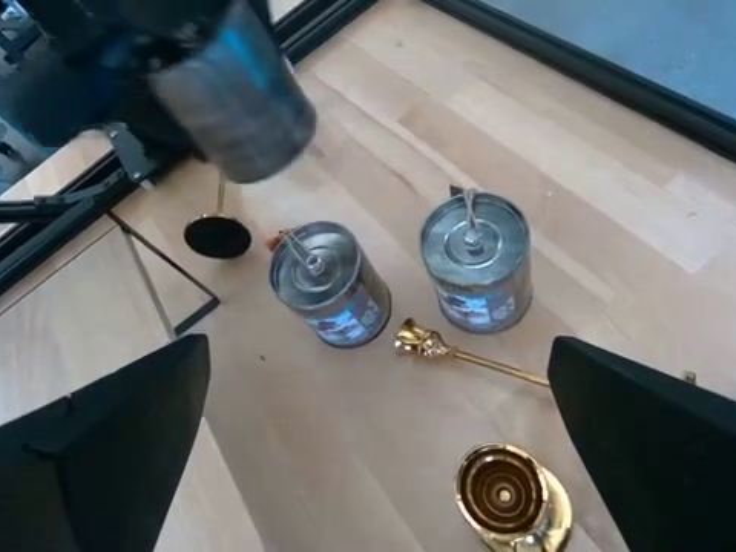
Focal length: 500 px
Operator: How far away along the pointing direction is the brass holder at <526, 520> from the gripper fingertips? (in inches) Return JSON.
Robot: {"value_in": 5.6}
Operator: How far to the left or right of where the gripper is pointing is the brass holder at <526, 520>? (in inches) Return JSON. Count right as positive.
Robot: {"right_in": 4.3}
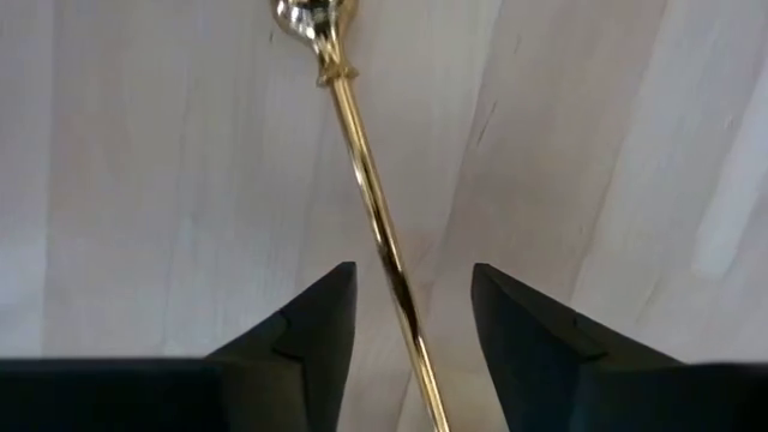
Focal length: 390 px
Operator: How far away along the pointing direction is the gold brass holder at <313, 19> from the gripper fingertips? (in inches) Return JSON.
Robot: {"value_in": 1.4}
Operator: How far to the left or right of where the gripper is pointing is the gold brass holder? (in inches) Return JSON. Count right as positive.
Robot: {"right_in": -1.2}
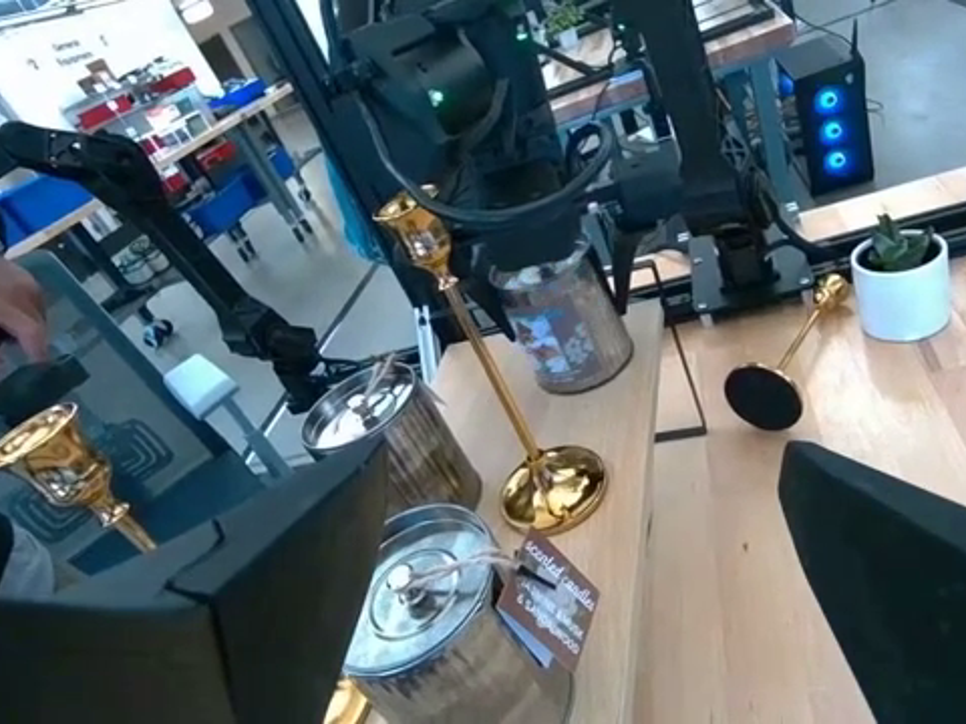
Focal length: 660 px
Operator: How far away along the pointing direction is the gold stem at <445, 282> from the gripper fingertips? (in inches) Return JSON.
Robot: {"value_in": 8.2}
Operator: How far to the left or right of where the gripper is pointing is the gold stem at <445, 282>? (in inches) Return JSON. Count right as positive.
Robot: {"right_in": -2.0}
